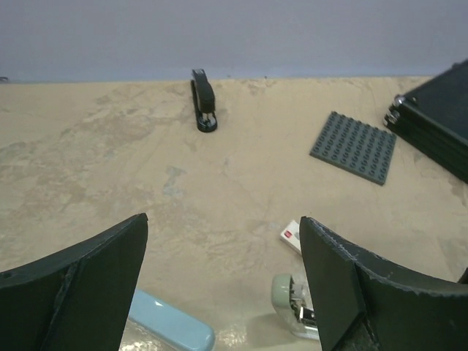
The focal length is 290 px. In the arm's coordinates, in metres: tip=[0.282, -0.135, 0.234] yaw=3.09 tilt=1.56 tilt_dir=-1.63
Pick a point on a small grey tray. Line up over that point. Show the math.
Small grey tray: at (352, 145)
Where the gripper would land: (218, 330)
Error right in the image ≈ 0.223 m
Error up in the image ≈ 0.287 m
Image right, in the arm's axes = (cos(yaw), sin(yaw)) = (cos(3.09), sin(3.09)) = (-0.999, 0.052)
Image up, in the arm's axes = (-sin(yaw), cos(yaw)) = (-0.052, -0.999)
Move = error right × image right + error up × image up = 0.223 × (-0.999, 0.052) + 0.287 × (-0.052, -0.999) = (-0.238, -0.275) m
New position = tip + move = (0.282, -0.135) + (-0.238, -0.275) = (0.044, -0.410) m
Distance to move = √((-0.238)² + (-0.275)²) = 0.364 m
Lined up before moving (within 0.02 m)? 0.364 ≥ 0.02, so no
